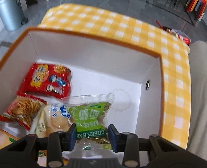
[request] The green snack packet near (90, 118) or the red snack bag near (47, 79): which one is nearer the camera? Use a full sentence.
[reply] In this photo, of the green snack packet near (90, 118) and the red snack bag near (47, 79), the one closer to the camera is the green snack packet.
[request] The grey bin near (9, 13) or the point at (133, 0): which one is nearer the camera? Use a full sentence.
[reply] In this photo, of the grey bin near (9, 13) and the point at (133, 0), the one closer to the camera is the grey bin near (9, 13).
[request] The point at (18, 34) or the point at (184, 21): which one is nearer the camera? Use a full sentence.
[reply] In this photo, of the point at (18, 34) and the point at (184, 21), the one closer to the camera is the point at (18, 34).
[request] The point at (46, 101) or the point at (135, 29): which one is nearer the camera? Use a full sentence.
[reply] In this photo, of the point at (46, 101) and the point at (135, 29), the one closer to the camera is the point at (46, 101).
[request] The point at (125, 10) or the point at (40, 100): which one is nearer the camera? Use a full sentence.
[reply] In this photo, of the point at (125, 10) and the point at (40, 100), the one closer to the camera is the point at (40, 100).
